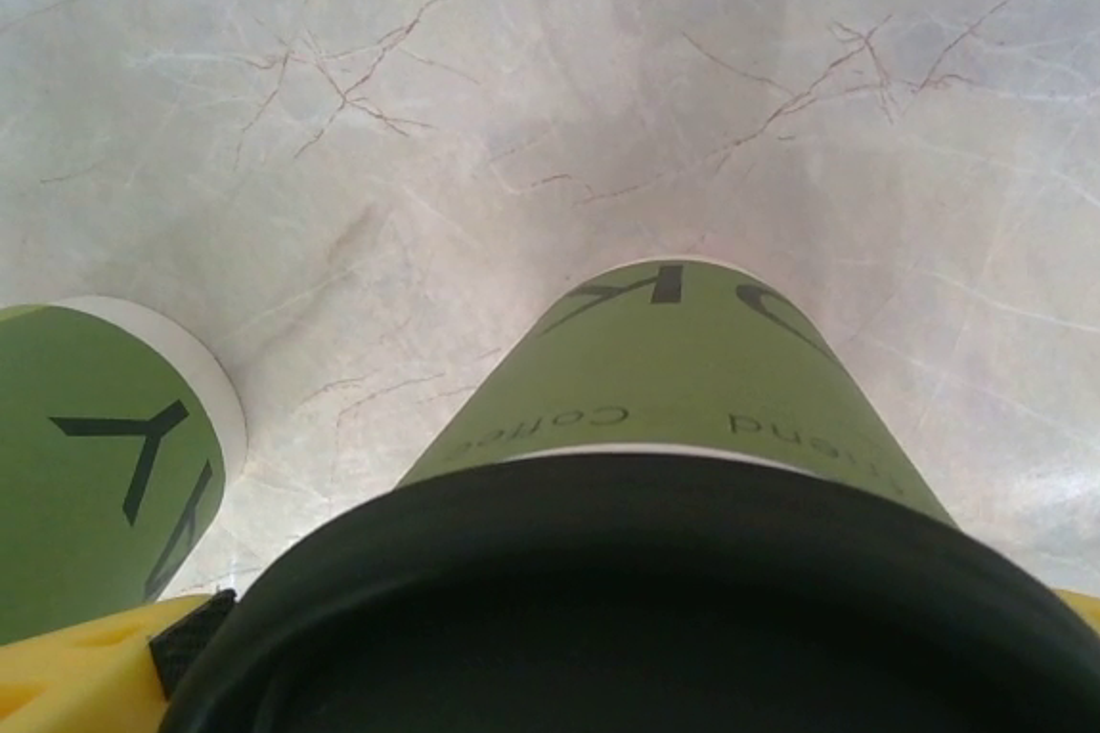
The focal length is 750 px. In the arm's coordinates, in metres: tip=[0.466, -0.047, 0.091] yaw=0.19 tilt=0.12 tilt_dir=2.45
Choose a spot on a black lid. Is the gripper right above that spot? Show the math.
Black lid: pixel (601, 626)
Spot straight below the gripper: (638, 381)
Gap right in the picture ≈ 0.001 m
Gap up in the picture ≈ 0.028 m (measured in the arm's xy plane; from this camera angle, the point appears below the landing spot)
Picture right, in the arm's axes = (cos(yaw), sin(yaw)) = (cos(0.19), sin(0.19)) = (0.982, 0.189)
Picture up, in the arm's axes = (-sin(yaw), cos(yaw)) = (-0.189, 0.982)
Move = gap right * picture right + gap up * picture up = 0.001 * (0.982, 0.189) + 0.028 * (-0.189, 0.982) = (-0.004, 0.028) m
Target = tip + move = (0.466, -0.047) + (-0.004, 0.028) = (0.462, -0.019) m
Distance to move = sqrt((-0.004)^2 + 0.028^2) = 0.028 m
Lined up (within 0.02 m)? 0.028 >= 0.02, so no
